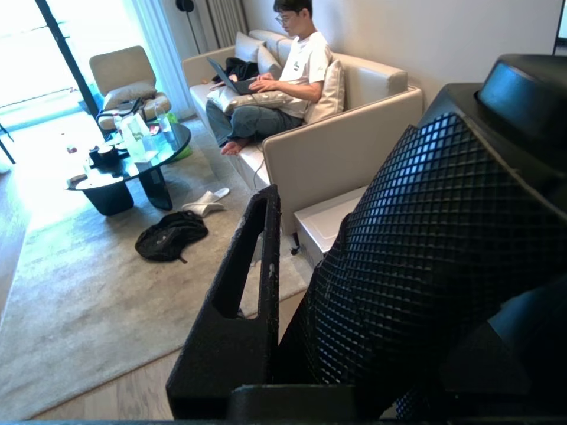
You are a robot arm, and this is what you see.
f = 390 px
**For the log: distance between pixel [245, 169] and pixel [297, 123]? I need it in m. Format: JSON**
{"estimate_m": 0.45}

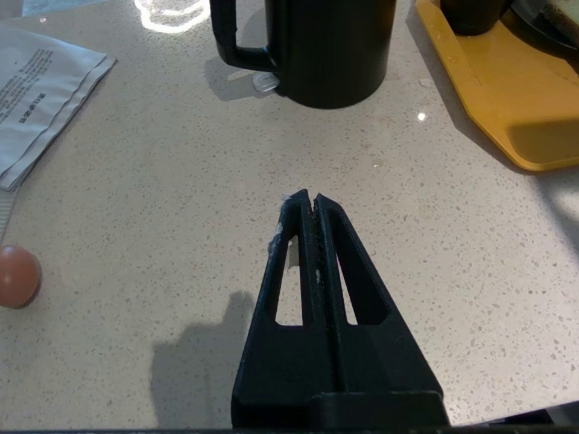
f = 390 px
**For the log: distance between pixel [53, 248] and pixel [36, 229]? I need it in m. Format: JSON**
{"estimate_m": 0.03}

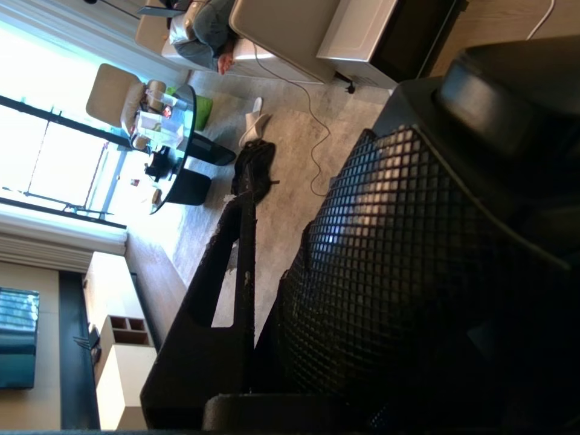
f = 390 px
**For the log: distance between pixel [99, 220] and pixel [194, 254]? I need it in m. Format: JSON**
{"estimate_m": 2.44}

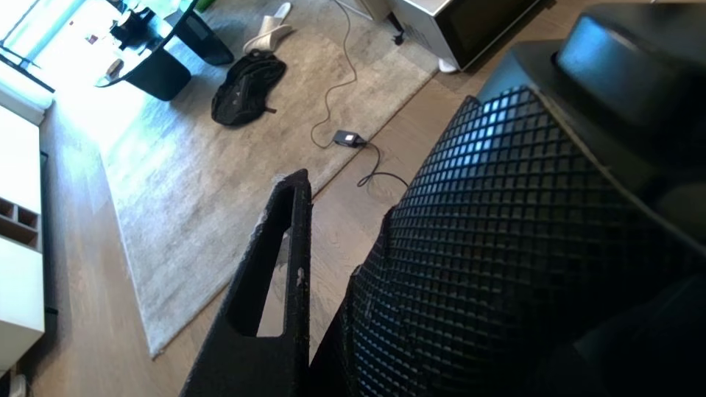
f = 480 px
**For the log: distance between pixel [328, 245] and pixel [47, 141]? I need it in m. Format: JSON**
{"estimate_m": 3.15}

